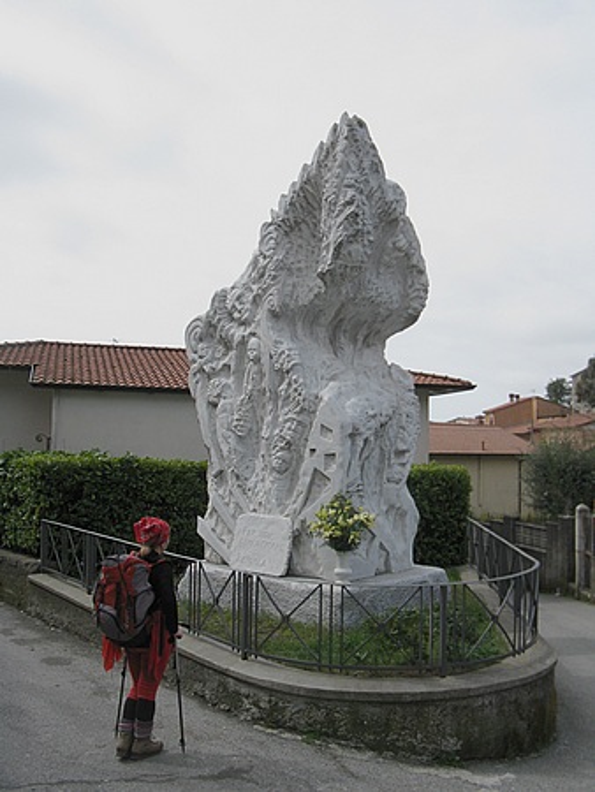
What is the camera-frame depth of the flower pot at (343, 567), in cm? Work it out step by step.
Edges: (343, 551), (343, 583)
Real size across the view ≈ 29.7 cm
Size in pixels = 583 − 551 = 32 px
Focal length ≈ 810 px
Distance = focal length × real size / size in pixels = 810 × 29.7 / 32 = 751.8 cm
